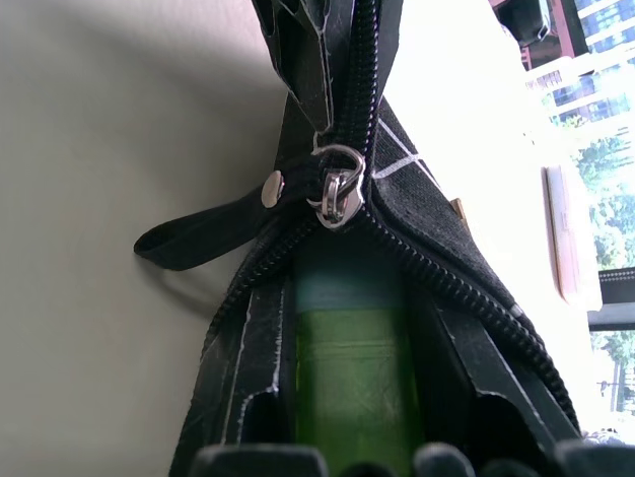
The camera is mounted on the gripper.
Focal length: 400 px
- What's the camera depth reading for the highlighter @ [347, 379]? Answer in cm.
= 7.4
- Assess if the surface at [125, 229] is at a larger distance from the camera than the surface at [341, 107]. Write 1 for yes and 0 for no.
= 1
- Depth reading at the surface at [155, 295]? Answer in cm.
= 11.0
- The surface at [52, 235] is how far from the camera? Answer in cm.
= 9.7
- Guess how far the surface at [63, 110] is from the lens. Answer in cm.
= 10.6
